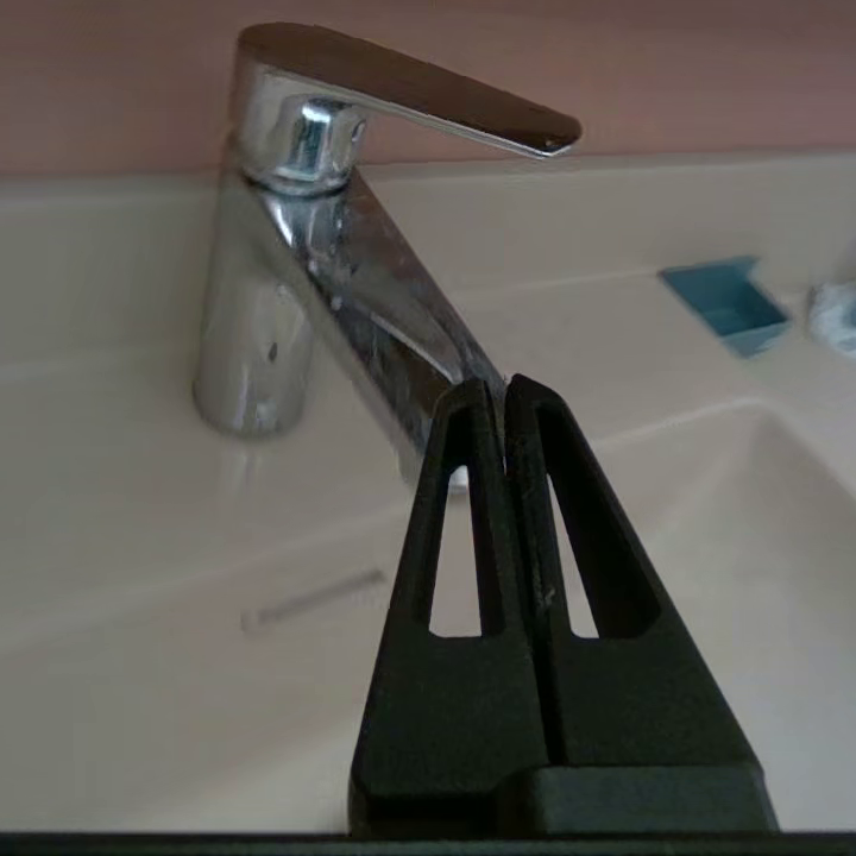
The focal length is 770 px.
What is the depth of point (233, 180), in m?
0.257
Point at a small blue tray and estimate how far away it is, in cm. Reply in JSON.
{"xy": [716, 289], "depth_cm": 57.0}
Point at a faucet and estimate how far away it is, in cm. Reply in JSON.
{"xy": [314, 271], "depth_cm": 25.0}
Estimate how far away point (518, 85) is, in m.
0.385
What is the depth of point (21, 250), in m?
0.307
